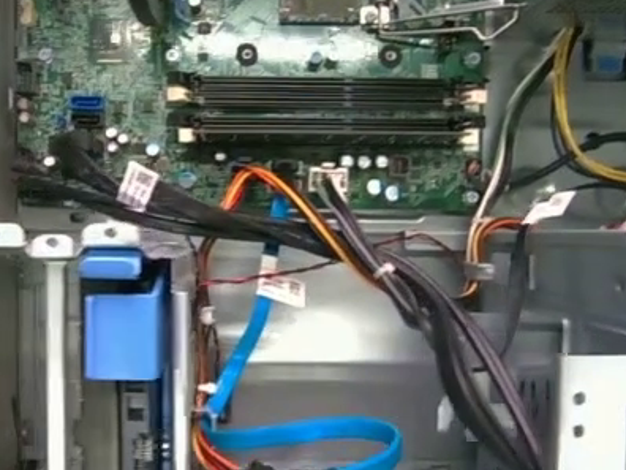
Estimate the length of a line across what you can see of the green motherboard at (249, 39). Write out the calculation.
Physical span ≈ 24.3 cm
Edge pixels: (17, 34), (480, 44)
Apparent span = √((480 - 17)² + (44 - 34)²) = 463 px
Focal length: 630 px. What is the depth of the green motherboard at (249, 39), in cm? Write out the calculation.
Distance = focal length · physical span / apparent span = 630 · 24.3 / 463 = 33.1 cm
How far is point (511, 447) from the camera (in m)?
0.225
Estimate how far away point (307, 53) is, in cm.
32.8
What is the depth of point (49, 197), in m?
0.327
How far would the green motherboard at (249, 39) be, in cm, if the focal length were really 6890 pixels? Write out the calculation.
Distance = focal length · physical span / apparent span = 6890 · 24.3 / 463 = 361.6 cm
